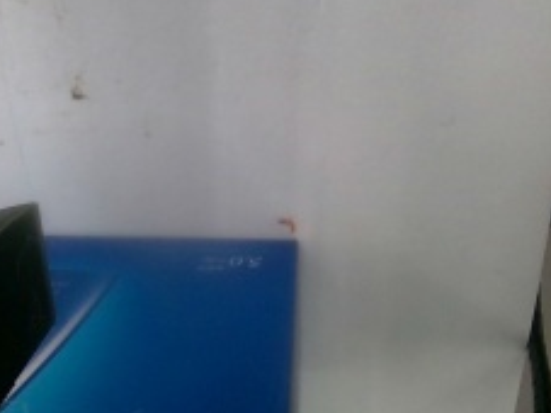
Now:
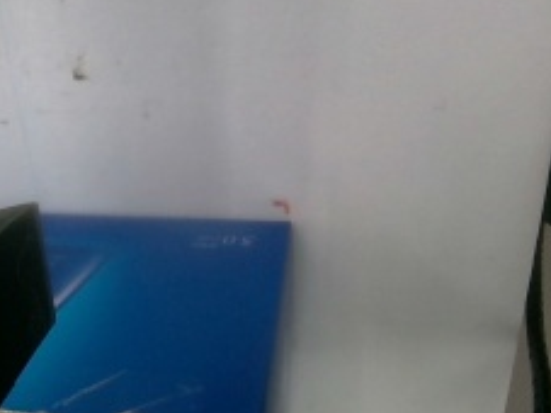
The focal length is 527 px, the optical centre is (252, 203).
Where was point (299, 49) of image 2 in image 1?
[304, 67]
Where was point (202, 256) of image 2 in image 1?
[209, 279]
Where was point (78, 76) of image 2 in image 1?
[77, 95]
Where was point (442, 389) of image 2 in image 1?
[450, 403]
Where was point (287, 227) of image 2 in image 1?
[293, 245]
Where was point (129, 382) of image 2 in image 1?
out of view
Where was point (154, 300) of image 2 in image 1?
[163, 329]
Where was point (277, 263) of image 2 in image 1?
[287, 286]
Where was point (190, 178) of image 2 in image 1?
[193, 197]
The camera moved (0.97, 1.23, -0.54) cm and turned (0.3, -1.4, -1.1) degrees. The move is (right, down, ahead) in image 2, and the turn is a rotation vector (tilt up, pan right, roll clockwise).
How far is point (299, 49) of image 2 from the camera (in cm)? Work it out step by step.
Match in image 1: (304, 67)
Lens distortion: small
Without the rotation = (304, 67) rotated by (-0.3, 1.4, 1.1) degrees = (320, 71)
Shift in y = 71 - 49 = 22 px
Pixels from centre = 71 - 203 = -132 px
Depth = (focal length * move down - pixels from centre * move ahead) / shift = (527 * 1.23 - (-132) * (-0.54)) / 22 = (648.21 - 71.28) / 22 = 576.93 / 22 = 26.2 cm
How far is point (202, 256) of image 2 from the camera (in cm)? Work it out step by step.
Match in image 1: (209, 279)
Lens distortion: small
Without the rotation = (209, 279) rotated by (-0.3, 1.4, 1.1) degrees = (220, 281)
Shift in y = 281 - 256 = 25 px
Pixels from centre = 281 - 203 = 78 px
Depth = (focal length * move down - pixels from centre * move ahead) / shift = (527 * 1.23 - 78 * (-0.54)) / 25 = (648.21 - (-42.12)) / 25 = 690.33 / 25 = 27.6 cm
